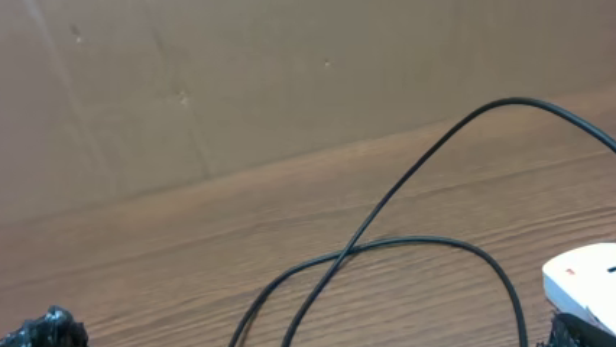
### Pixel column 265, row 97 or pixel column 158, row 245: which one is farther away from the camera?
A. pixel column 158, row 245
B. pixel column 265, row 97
B. pixel column 265, row 97

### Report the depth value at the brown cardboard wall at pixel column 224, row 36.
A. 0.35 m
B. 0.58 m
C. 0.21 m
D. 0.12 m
B. 0.58 m

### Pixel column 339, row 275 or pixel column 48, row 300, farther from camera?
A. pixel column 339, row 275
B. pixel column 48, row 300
B. pixel column 48, row 300

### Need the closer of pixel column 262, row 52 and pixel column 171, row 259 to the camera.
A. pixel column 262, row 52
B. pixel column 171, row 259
B. pixel column 171, row 259

